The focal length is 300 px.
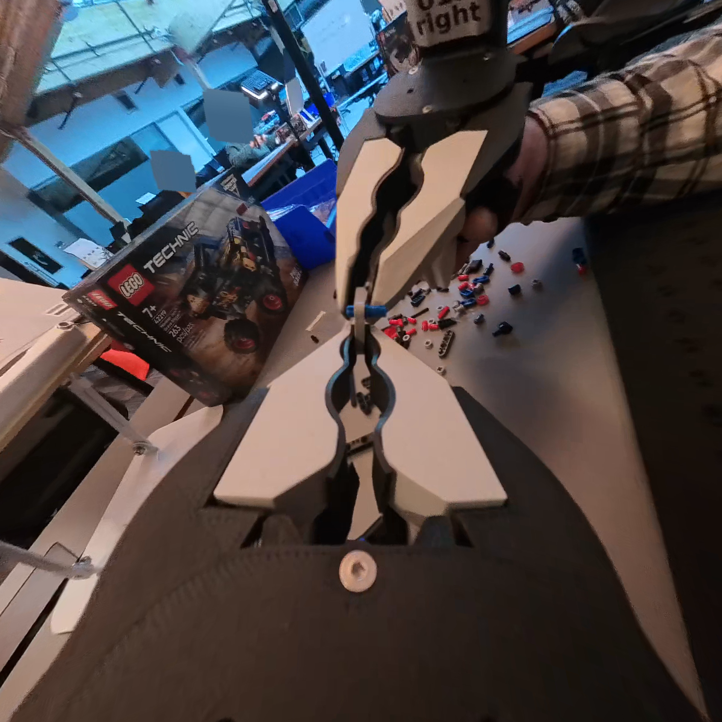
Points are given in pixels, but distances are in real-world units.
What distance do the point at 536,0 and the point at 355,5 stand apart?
13.466ft

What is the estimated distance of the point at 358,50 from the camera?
434.7 centimetres

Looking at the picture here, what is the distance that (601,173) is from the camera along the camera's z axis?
206 millimetres

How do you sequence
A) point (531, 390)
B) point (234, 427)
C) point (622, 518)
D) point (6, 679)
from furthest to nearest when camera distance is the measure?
point (6, 679)
point (531, 390)
point (622, 518)
point (234, 427)

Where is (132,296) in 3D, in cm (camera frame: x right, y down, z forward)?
(-21.6, -6.1, 28.6)

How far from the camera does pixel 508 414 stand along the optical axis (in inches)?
8.13

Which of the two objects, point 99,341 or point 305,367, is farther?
point 99,341

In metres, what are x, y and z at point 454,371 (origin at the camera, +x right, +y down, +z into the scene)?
(0.078, 0.009, 0.251)

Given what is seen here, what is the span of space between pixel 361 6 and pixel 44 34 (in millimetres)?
3720

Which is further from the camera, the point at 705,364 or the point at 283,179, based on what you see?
the point at 283,179

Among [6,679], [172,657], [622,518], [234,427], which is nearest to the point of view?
[172,657]

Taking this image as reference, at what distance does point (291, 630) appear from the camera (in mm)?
43

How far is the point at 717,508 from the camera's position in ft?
0.398

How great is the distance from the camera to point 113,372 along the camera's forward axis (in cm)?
167.8

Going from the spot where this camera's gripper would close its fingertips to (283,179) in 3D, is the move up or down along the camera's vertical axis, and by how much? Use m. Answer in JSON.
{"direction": "up", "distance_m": 1.580}

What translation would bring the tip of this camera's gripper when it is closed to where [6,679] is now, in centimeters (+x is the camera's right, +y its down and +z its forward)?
(-33.3, 31.5, 13.3)

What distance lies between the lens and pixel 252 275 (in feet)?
1.367

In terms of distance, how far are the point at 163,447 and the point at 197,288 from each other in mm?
222

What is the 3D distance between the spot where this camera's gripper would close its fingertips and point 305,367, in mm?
54

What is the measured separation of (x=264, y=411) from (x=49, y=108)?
809.4 centimetres

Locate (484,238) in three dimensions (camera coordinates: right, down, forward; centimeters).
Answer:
(6.6, -6.6, 16.2)

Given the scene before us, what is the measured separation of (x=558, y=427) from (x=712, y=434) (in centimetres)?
6.2

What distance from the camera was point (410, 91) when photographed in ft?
0.537

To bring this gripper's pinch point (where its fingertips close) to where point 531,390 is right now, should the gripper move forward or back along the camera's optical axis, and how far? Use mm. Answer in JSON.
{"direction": "forward", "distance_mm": 57}

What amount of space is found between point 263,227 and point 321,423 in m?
0.445

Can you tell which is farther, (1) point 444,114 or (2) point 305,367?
(1) point 444,114

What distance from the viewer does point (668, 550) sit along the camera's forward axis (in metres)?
0.128
